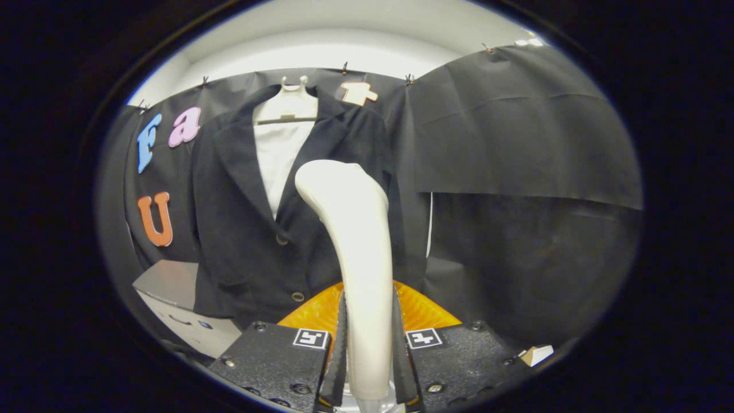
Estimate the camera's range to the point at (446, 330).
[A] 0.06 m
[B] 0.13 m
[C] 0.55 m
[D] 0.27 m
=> [A]
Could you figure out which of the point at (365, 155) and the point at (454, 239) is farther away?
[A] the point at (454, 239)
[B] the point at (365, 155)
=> [A]
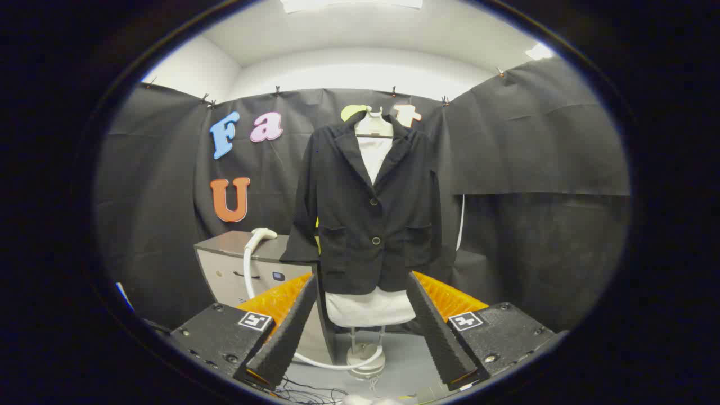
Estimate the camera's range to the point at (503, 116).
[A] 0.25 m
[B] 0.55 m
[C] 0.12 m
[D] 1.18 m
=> [B]
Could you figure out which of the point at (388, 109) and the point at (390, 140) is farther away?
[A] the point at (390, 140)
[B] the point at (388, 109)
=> [B]
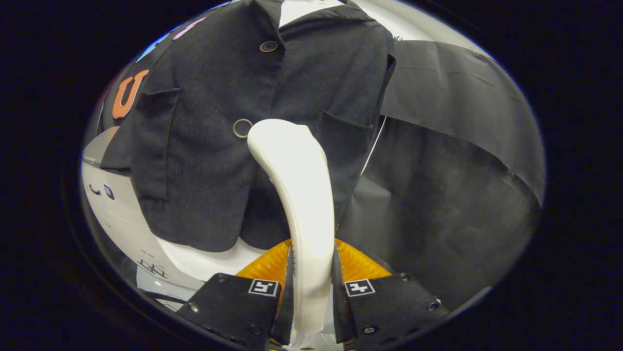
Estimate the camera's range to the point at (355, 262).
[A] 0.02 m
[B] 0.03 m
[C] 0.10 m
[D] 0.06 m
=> [C]
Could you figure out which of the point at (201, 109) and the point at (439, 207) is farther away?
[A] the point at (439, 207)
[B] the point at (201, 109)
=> [A]
